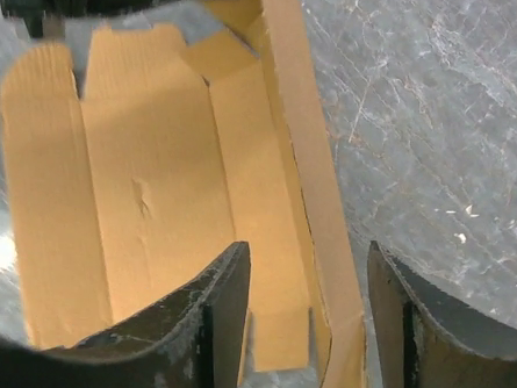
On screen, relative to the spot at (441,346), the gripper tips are higher.
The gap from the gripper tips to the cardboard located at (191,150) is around 21cm.
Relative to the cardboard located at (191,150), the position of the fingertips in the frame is lower.
